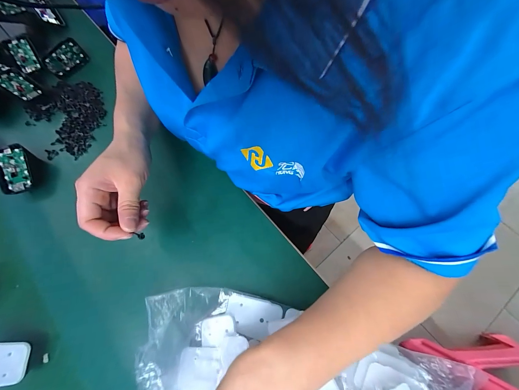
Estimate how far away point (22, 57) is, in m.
0.41
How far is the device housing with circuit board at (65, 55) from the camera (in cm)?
41.8
